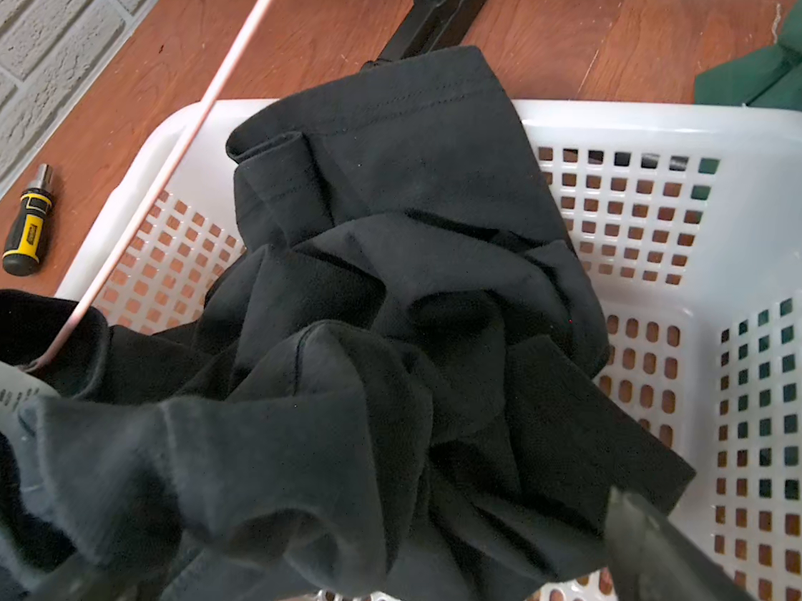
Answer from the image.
Give me the side offset to the black t-shirt seen at (395,313), measured from the fingertips. In m, please. Digits only. Positive means right.
0.002
If I want the fingers aimed exactly at the white basket seen at (768,142), how do I shift them without going forward, in m? Digits only. Use signs: + is right and down.
[0.138, -0.042]
Compute the distance along the gripper's forward axis from the finger tips to the white basket seen at (768,142). In m, please. Digits only.
0.113
